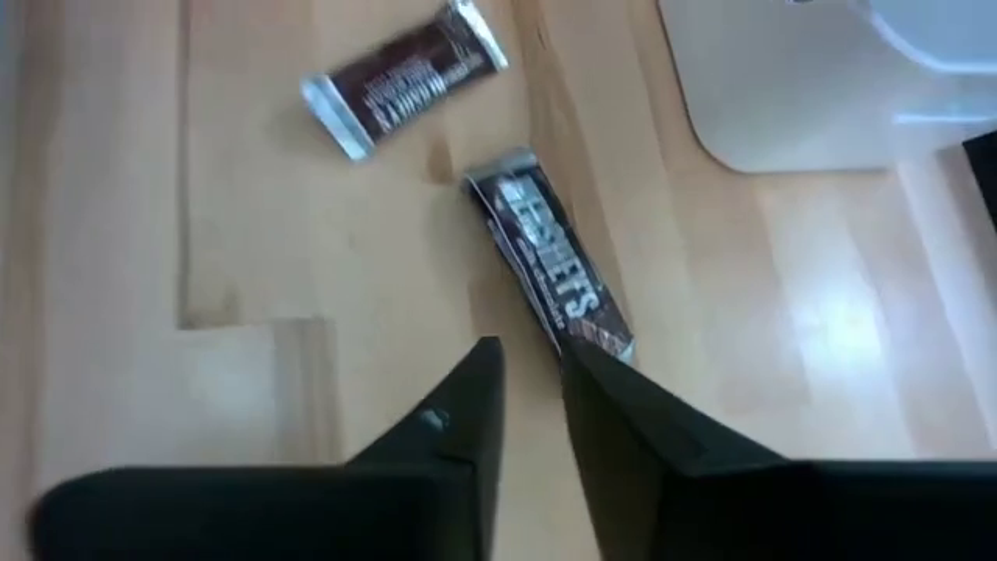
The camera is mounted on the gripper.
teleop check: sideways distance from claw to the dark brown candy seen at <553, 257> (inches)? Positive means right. 0.3
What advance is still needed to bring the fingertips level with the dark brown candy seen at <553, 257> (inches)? 2.5
